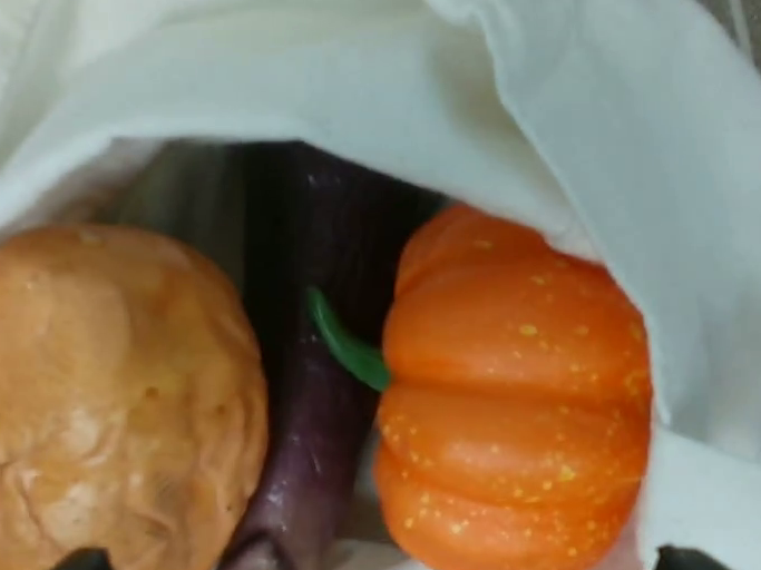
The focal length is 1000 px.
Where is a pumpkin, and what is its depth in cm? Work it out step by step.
Position in the image: (514, 408)
Endpoints: (384, 390), (651, 410)
Span in the image = sqrt((651 - 384)^2 + (410 - 390)^2) = 268 px
True span ≈ 5.0 cm
Distance from the camera = focal length * true span / span in the image = 1000 * 5.0 / 268 = 18.7 cm
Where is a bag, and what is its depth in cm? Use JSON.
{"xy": [533, 82], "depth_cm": 16.0}
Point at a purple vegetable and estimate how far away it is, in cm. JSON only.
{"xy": [335, 218], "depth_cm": 21.8}
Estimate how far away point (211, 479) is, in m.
0.19
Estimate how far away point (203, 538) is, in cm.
20.3
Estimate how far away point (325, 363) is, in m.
0.22
